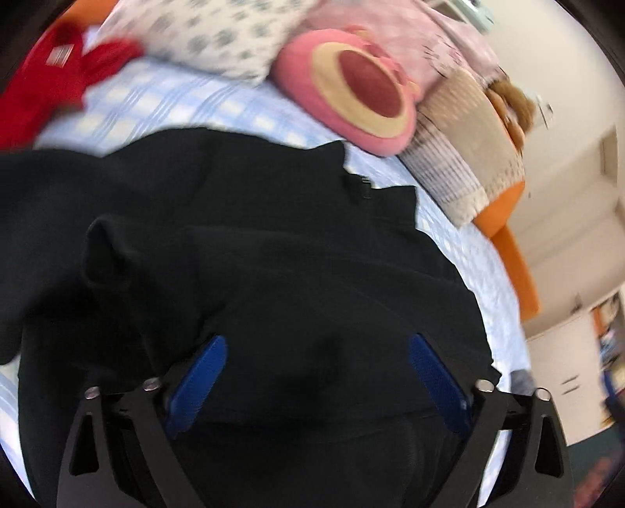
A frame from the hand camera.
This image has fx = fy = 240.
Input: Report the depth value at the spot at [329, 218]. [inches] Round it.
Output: 10 inches.
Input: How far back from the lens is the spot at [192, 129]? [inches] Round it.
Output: 8 inches.
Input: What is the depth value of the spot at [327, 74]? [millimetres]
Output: 317 millimetres.
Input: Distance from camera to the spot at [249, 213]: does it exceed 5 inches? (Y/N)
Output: Y.
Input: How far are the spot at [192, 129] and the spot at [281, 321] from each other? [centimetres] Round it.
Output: 22 centimetres.
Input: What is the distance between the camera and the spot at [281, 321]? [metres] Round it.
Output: 0.17 metres.
